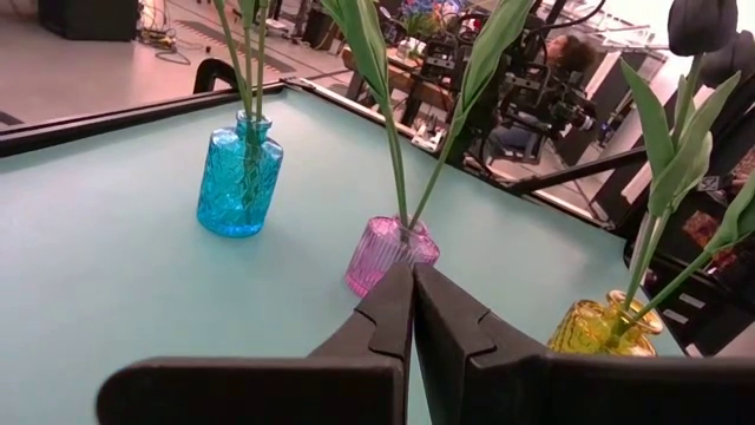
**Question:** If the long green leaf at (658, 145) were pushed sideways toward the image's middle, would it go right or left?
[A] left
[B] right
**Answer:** [A] left

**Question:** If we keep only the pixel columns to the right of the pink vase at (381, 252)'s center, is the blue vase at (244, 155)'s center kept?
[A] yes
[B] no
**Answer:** [B] no

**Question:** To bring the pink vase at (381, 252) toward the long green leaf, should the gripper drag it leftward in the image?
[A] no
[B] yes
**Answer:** [A] no

